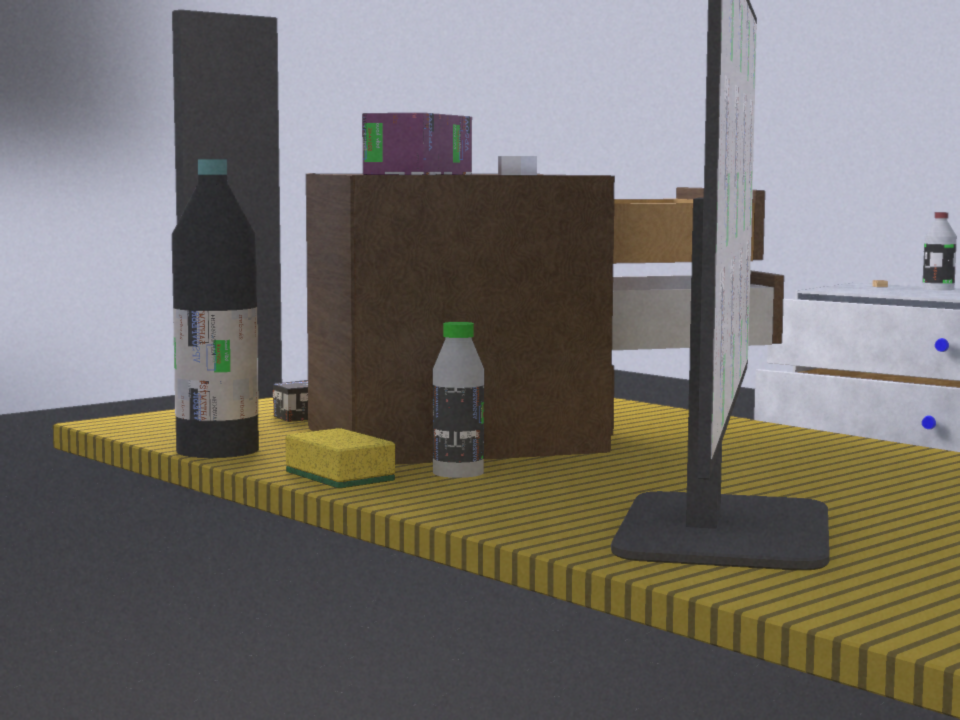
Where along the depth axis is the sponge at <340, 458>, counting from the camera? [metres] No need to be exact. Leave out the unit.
1.4
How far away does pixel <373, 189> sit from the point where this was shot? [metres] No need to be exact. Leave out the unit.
1.5
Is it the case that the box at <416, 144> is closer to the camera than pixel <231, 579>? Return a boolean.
true
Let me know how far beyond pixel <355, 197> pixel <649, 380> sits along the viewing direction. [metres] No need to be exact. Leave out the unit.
5.7
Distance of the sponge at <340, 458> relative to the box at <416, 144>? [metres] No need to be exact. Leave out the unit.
0.4
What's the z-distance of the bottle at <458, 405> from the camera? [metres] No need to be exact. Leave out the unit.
1.5
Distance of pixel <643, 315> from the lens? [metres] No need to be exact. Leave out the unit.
1.7
